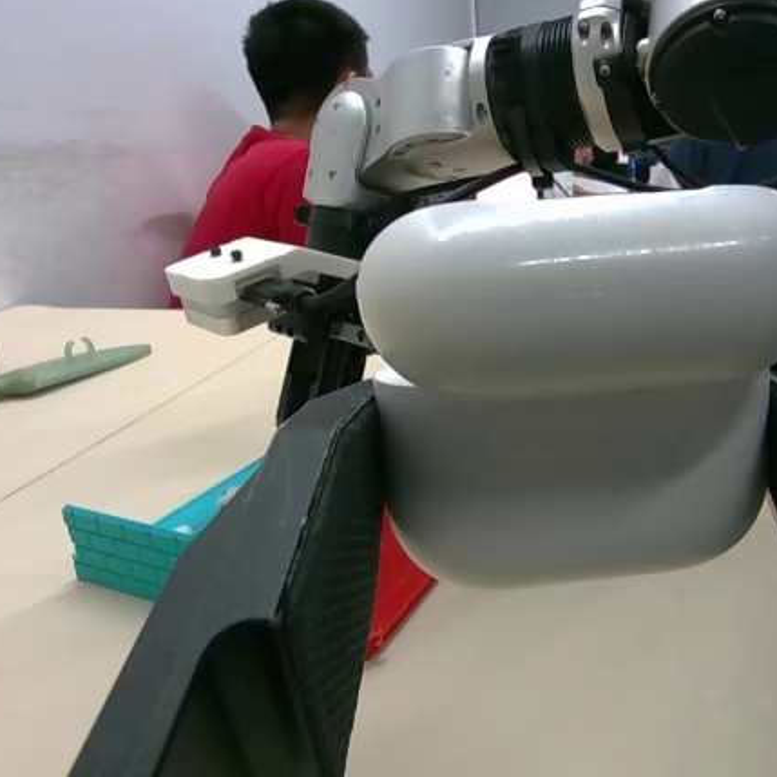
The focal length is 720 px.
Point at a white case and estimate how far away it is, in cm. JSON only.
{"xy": [585, 370], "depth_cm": 7.9}
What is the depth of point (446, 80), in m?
0.33
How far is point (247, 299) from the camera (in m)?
0.30
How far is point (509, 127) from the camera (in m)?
0.33
